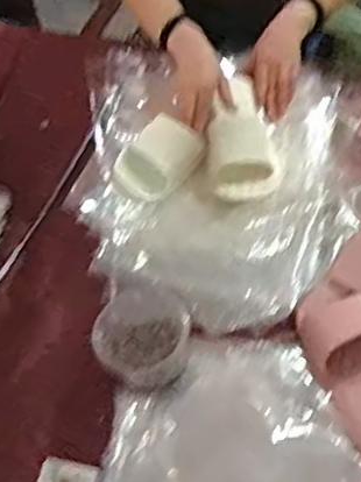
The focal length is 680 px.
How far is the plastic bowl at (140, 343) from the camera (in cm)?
82.5
